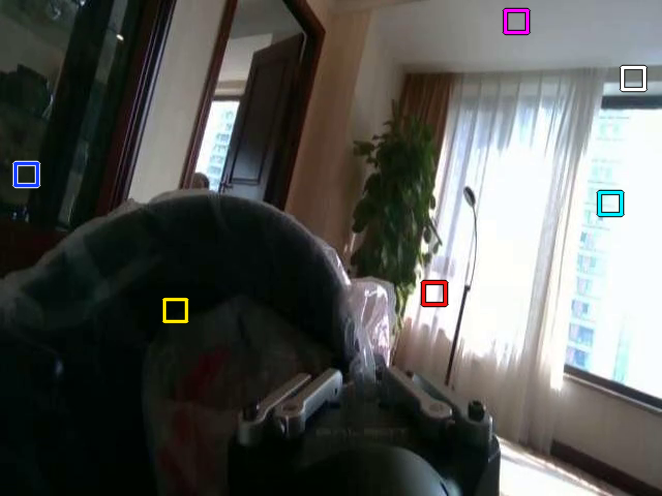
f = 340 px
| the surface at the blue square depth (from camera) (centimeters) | 139 |
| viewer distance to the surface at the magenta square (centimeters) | 264 |
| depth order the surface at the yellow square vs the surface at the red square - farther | surface at the red square |
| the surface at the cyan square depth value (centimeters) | 274 |
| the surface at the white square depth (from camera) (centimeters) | 272 |
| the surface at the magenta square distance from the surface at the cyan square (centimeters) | 136 |
